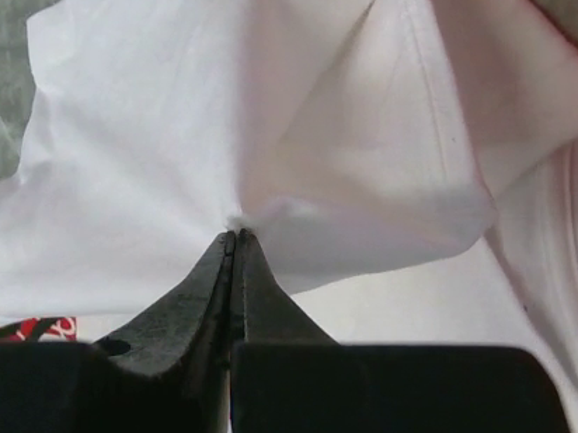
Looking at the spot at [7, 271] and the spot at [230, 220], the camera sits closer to the spot at [230, 220].
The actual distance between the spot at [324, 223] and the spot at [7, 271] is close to 16.2 centimeters.
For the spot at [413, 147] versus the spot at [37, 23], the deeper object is the spot at [37, 23].
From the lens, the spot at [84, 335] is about 28.1 centimeters away.
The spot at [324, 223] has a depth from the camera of 16.1 centimeters.
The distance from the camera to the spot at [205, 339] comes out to 8.3 centimeters.
